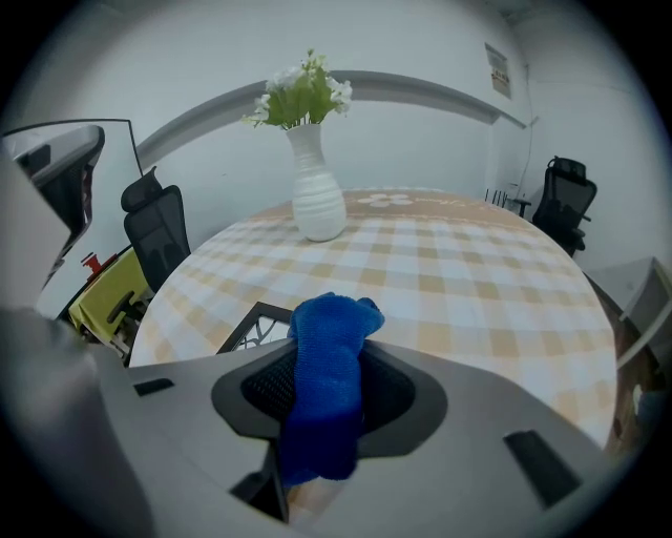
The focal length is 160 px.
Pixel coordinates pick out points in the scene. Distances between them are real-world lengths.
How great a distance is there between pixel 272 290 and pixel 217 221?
1324 mm

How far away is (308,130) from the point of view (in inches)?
7.88

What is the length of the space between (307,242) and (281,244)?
57 mm

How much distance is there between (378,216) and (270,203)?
1034 mm

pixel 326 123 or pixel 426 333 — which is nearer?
pixel 426 333

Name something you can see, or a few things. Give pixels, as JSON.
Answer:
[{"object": "blue cloth", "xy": [326, 394]}, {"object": "black office chair", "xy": [156, 236]}, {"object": "round checked table", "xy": [483, 284]}]

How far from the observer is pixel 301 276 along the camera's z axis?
0.223 metres

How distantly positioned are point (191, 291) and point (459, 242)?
491 mm

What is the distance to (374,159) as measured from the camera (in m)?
1.070

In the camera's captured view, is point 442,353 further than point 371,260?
No

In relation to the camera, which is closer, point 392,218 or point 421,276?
point 421,276

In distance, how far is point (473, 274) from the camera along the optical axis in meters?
0.169

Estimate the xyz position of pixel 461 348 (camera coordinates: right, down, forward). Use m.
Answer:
(0.110, 0.073, 0.106)

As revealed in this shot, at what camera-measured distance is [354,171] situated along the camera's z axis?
43.52 inches

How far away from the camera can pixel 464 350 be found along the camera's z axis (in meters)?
0.104

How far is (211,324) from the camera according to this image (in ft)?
0.553

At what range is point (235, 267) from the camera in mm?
276

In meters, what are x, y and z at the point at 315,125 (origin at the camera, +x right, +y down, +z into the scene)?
(-0.029, -0.215, 0.199)
